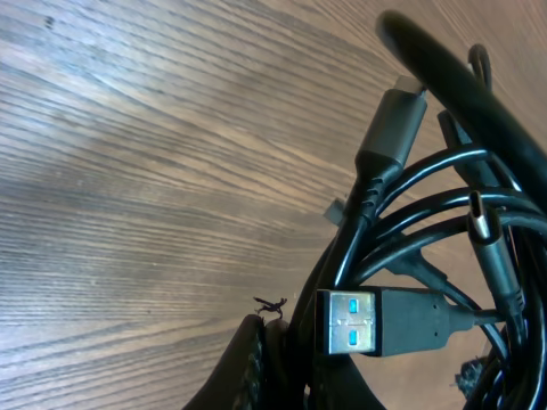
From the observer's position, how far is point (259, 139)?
1.025 feet

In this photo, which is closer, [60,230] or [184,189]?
[60,230]

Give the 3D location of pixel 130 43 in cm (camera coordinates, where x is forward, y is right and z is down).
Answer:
(23.9, -9.0, -10.2)

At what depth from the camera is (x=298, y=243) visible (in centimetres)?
36.8

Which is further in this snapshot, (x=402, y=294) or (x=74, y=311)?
(x=74, y=311)

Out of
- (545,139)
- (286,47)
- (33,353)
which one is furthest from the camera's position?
(545,139)

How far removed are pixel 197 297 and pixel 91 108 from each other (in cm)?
16.5

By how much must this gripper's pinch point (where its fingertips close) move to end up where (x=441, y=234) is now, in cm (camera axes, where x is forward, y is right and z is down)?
(0.7, 4.3, -2.6)

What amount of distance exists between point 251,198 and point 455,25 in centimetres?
35.1

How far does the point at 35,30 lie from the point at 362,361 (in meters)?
0.49

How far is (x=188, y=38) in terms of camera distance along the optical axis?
0.26 m

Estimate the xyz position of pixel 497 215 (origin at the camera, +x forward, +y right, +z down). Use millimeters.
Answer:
(95, 60, 3)

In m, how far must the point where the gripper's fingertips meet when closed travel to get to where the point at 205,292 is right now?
0.23

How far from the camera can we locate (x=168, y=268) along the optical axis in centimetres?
29.0

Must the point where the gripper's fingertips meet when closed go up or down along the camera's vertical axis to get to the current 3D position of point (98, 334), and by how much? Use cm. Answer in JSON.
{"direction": "down", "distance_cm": 5.9}

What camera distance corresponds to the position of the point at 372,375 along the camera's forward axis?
0.51 m

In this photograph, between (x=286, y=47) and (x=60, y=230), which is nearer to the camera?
(x=60, y=230)

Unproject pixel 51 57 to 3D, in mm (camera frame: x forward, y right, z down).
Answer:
(217, -126, -84)

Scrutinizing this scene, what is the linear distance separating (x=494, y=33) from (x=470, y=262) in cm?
36.9

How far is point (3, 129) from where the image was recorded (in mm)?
212

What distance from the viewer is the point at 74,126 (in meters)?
0.23

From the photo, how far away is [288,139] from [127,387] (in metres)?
0.24

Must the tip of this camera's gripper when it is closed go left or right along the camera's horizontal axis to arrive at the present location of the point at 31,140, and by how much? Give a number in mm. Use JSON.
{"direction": "left", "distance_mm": 144}

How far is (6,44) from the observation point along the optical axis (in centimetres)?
20.4

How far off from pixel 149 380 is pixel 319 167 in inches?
9.34

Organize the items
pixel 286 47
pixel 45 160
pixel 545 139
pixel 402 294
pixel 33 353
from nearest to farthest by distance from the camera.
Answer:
pixel 402 294
pixel 45 160
pixel 33 353
pixel 286 47
pixel 545 139

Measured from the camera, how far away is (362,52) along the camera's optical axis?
36.1 centimetres
